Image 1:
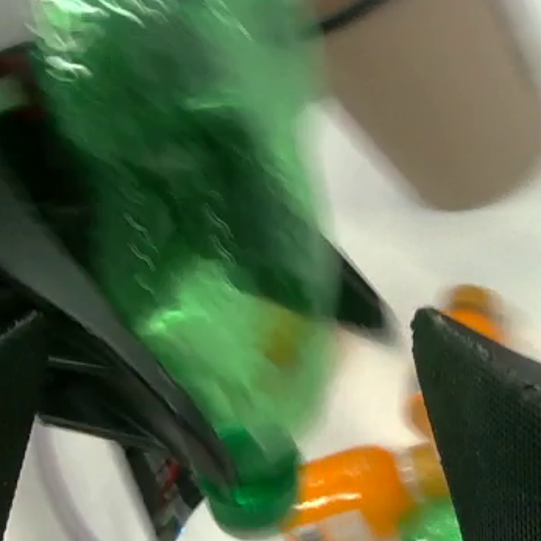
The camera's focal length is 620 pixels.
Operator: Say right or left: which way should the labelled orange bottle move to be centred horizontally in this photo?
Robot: left
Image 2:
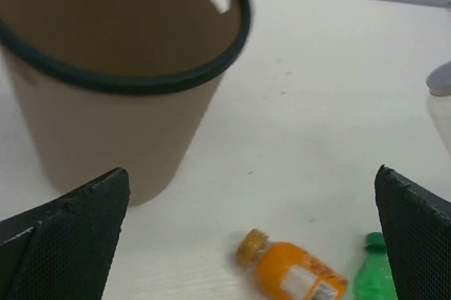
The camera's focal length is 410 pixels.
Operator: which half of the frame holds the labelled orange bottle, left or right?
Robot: right
